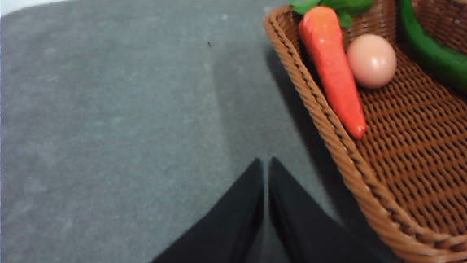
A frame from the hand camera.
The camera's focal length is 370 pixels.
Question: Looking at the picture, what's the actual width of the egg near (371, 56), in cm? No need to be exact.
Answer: 4 cm wide.

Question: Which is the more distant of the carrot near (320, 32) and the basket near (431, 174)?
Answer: The carrot, I'd say.

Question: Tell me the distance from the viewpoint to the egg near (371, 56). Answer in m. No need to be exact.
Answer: Roughly 0.32 m from the viewpoint.

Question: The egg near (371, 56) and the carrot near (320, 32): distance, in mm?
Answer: About 50 mm.

